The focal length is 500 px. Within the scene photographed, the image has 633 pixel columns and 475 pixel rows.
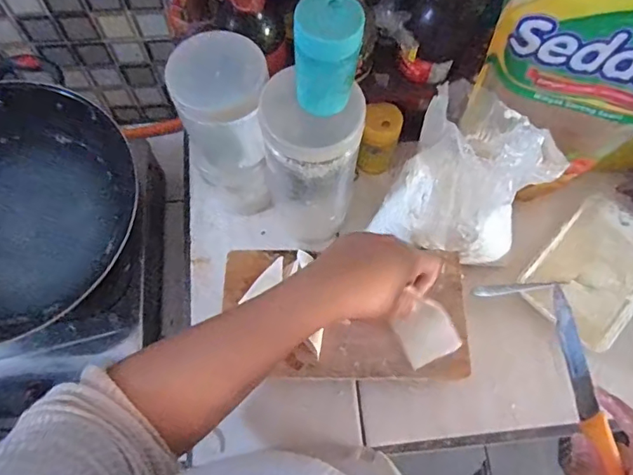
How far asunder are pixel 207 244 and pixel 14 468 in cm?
34.2

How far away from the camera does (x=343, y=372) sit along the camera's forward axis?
0.493 meters

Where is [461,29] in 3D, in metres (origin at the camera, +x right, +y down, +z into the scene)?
(0.153, -0.220, 0.530)

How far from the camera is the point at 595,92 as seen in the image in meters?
0.461

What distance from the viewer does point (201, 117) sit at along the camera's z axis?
44.5 centimetres

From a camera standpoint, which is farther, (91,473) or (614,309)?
(614,309)

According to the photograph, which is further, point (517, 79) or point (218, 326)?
point (517, 79)

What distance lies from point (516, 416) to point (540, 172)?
0.259 meters

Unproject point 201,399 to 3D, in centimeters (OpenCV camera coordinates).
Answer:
(-8.8, 12.4, 38.4)

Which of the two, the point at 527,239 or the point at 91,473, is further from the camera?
the point at 527,239

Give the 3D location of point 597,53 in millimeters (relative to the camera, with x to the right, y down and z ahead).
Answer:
(242, -159, 433)

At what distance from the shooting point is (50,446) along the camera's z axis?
311 mm

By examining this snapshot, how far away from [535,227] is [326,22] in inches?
16.13

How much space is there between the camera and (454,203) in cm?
49.2

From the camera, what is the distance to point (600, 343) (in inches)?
20.97

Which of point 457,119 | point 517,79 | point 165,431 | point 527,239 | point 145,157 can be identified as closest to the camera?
point 165,431

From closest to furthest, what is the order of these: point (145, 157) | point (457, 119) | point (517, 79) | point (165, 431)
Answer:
point (165, 431)
point (517, 79)
point (457, 119)
point (145, 157)

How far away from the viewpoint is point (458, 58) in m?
0.548

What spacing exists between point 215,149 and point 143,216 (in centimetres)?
23.3

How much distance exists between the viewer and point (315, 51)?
1.160 ft

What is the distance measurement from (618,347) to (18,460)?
1.806ft

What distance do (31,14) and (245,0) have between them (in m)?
0.378

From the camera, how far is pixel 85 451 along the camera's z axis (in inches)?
12.72
